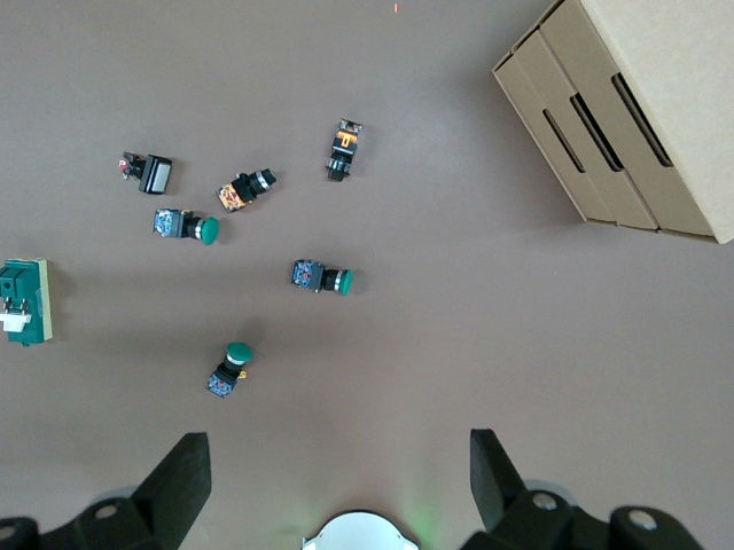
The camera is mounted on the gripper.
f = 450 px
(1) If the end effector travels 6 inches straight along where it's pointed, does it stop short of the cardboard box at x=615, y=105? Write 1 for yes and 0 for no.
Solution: 1
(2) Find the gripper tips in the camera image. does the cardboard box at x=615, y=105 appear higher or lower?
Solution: Higher.
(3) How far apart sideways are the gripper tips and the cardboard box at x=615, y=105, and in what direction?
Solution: 0.223 meters to the right.
